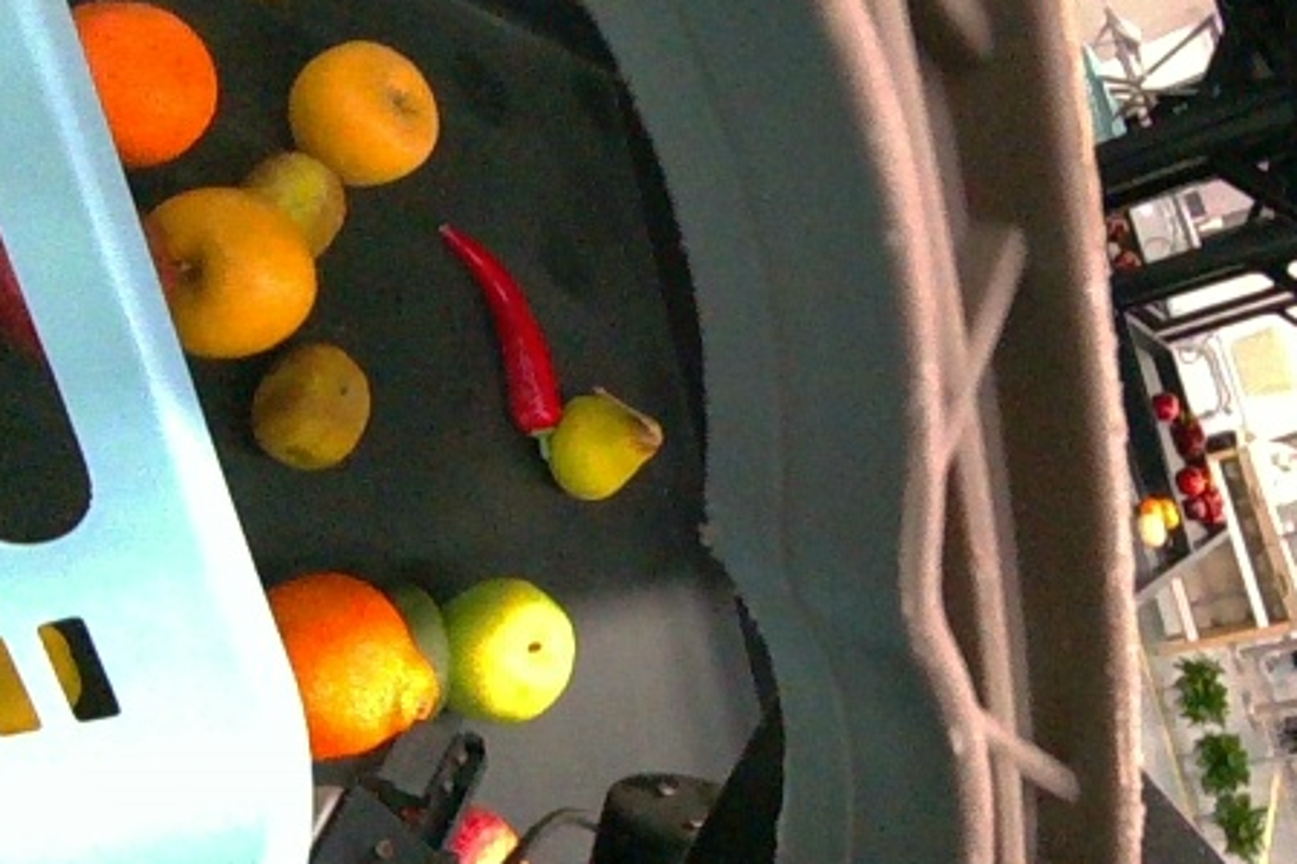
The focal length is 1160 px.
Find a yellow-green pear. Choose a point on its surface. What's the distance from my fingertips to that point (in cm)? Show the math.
Where the fingertips would meet: pixel (905, 649), depth ≈ 10.2 cm
Yellow-green pear: pixel (599, 443), depth ≈ 77.6 cm
Forward = object depth - fingertip depth = 77.6 - 10.2 = 67.4 cm
Right of the fingertips ≈ -14.7 cm
Down from the fingertips ≈ 0.3 cm
Straight-line distance = sqrt(forward^2 + right^2 + down^2) = sqrt(67.4^2 + (-14.7)^2 + 0.3^2) = 69.0 cm
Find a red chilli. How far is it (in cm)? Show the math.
Pixel: (509, 322)
Opposite edges: (476, 241), (548, 430)
Size in the image = sqrt((548 - 476)^2 + (430 - 241)^2) = 202 px
Physical size ≈ 13.4 cm
Depth = focal length * physical size / size in the image = 1160 * 13.4 / 202 = 77.0 cm
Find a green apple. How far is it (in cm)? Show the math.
Pixel: (509, 645)
Opposite edges: (506, 578), (515, 722)
Size in the image = sqrt((515 - 506)^2 + (722 - 578)^2) = 144 px
Physical size ≈ 7.9 cm
Depth = focal length * physical size / size in the image = 1160 * 7.9 / 144 = 63.6 cm
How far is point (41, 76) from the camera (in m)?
0.192
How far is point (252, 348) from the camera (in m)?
0.543
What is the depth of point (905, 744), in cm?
6.1
